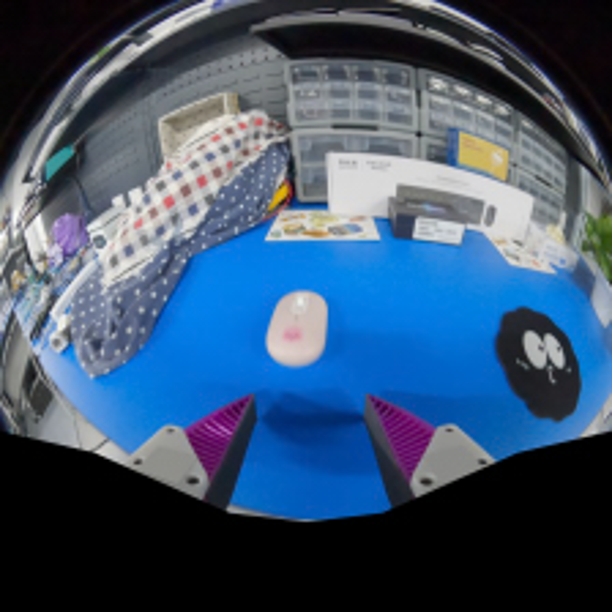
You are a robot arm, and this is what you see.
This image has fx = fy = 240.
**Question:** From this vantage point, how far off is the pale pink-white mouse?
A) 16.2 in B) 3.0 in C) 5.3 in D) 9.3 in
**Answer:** D)

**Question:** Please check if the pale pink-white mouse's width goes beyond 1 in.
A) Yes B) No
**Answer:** A)

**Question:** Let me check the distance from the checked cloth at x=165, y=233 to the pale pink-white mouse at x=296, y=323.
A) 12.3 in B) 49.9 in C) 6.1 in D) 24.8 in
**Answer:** A)

